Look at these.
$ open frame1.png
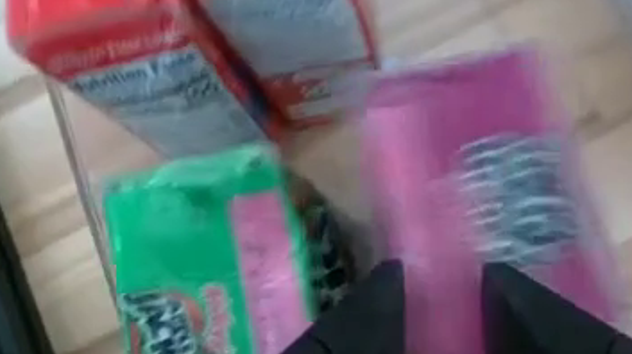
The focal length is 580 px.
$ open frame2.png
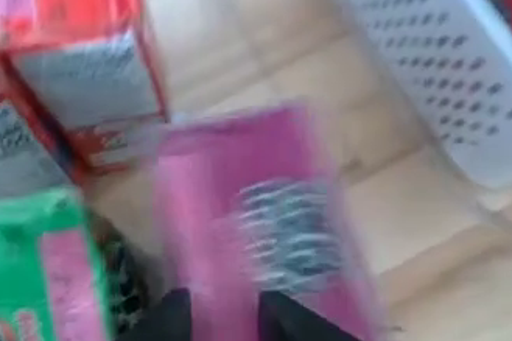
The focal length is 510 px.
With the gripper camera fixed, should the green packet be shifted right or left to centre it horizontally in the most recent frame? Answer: right
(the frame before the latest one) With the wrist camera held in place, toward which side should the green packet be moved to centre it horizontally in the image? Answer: right
